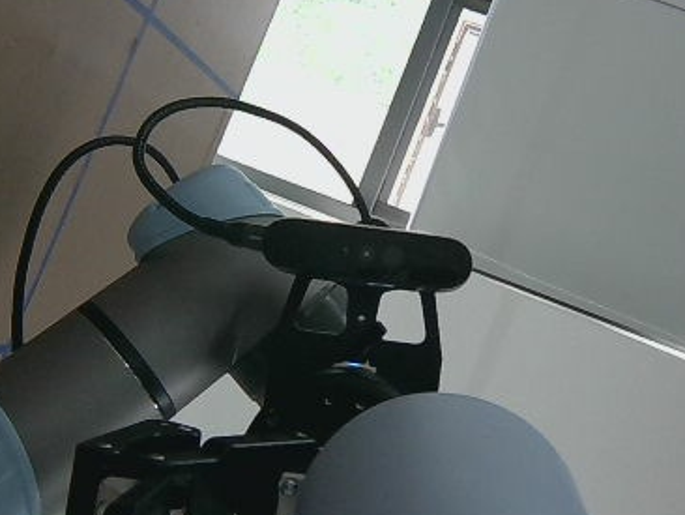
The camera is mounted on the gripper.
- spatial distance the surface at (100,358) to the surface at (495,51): 2.26 m.
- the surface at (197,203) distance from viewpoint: 0.48 m.
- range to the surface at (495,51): 2.54 m.
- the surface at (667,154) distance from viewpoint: 2.46 m.
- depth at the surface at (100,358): 0.46 m.
